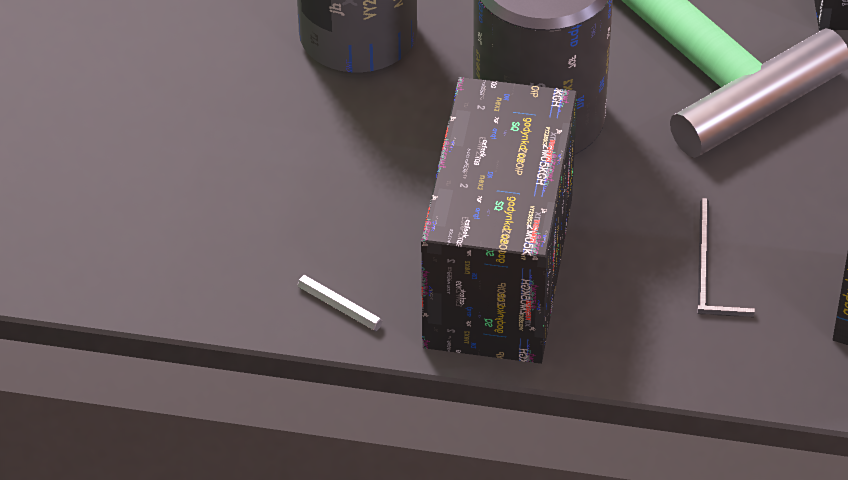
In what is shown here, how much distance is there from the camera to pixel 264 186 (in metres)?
1.473

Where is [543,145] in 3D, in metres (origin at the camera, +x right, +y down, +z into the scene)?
(0.061, -0.048, 1.374)

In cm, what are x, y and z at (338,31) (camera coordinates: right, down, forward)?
(-4.8, -11.6, 149.9)

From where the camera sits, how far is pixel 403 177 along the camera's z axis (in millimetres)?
1477

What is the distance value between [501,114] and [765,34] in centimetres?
22.9

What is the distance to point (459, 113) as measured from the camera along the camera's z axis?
1390 mm

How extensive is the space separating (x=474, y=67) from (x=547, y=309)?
0.522 ft

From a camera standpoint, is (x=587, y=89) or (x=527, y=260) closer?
(x=527, y=260)

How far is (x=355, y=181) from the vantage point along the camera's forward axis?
1.475 m

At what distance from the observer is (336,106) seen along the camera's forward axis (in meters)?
1.513

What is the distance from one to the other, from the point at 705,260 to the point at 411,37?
223 mm

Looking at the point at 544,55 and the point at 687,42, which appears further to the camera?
the point at 687,42

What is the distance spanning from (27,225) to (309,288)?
162mm

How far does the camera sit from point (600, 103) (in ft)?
4.826

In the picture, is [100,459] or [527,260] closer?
[100,459]

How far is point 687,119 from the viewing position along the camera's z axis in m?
1.468

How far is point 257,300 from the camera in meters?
1.420
